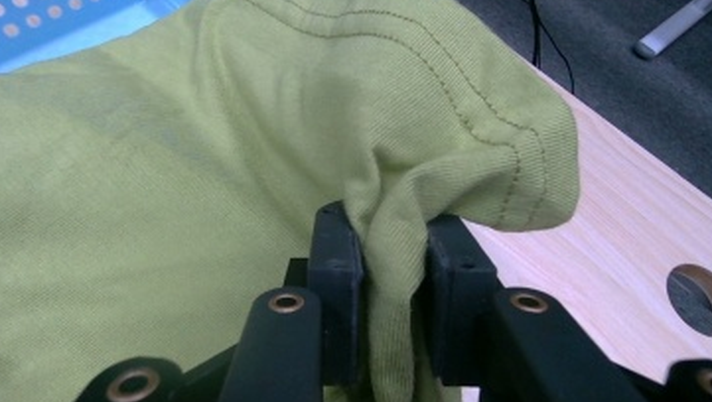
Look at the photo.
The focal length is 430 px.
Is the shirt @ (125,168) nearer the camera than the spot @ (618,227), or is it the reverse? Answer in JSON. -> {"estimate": "shirt"}
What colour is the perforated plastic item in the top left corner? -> Bright blue
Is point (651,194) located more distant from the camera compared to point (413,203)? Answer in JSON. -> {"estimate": true}
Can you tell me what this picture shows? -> A black gripper is pinching a piece of green fabric with stitched seams above a pale wood-grain table, with part of a blue perforated plastic item in the corner.
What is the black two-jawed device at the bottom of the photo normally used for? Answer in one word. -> Gripping
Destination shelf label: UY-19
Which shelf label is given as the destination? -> The destination shelf label is UY-19.
